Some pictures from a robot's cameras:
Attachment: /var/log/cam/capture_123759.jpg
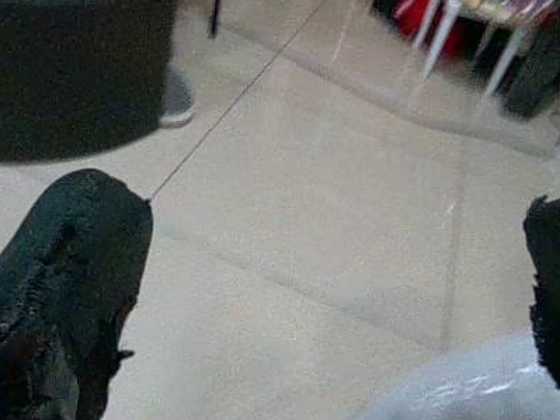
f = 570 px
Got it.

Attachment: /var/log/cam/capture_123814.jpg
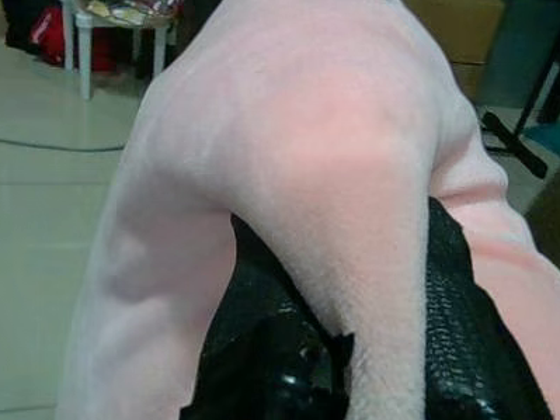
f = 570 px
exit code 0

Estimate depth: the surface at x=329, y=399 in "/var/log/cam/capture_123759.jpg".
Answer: 84.6cm
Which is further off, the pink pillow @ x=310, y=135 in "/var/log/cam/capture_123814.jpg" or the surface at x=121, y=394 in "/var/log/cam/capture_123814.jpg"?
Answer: the surface at x=121, y=394 in "/var/log/cam/capture_123814.jpg"
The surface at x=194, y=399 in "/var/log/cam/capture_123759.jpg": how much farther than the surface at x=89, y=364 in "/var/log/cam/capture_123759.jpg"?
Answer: 72.8cm
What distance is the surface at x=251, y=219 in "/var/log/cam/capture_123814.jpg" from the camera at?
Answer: 7.2cm
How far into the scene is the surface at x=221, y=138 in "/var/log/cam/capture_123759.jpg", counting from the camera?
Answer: 121.2cm
